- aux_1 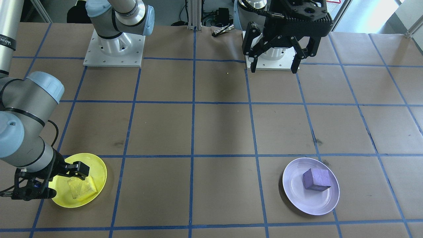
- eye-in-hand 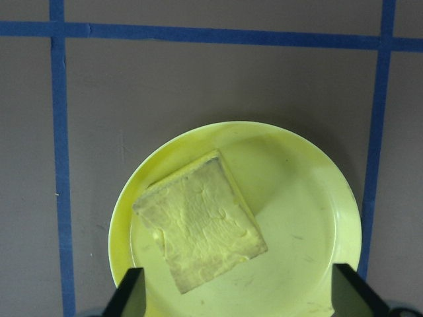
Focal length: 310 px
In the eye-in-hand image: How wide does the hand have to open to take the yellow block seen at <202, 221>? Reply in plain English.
Probably around 2 inches.
